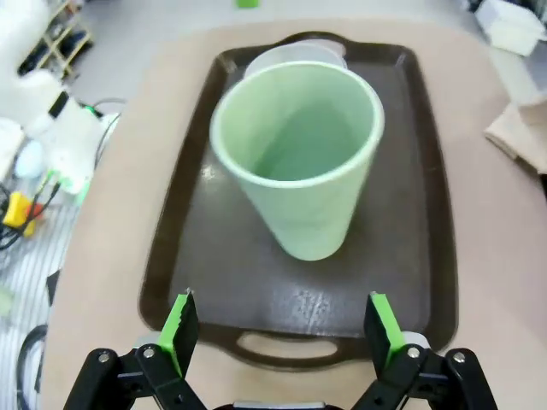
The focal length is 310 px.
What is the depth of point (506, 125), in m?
0.31
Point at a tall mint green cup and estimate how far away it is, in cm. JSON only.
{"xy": [297, 130], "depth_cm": 21.7}
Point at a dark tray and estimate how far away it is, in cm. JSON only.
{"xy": [215, 251], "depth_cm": 30.0}
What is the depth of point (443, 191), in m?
0.27
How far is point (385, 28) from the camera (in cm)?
42.9
